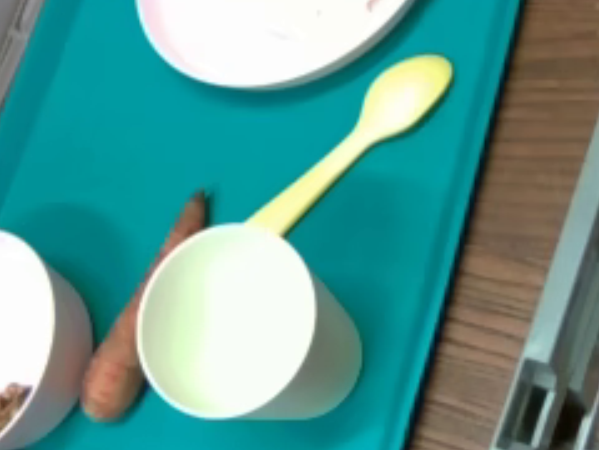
I'd like the distance from the camera to the spot at (165, 376). (in inches) Digits only. 12.5
Assess if the spot at (290, 11) is at a larger distance from the camera than the spot at (440, 428). (Y/N) Y.
Depth estimate for the spot at (522, 26), please. (in inches) Digits only. 15.8
Depth check: is the spot at (141, 98) in front of the spot at (81, 328) from the camera's point of view? (Y/N) N.
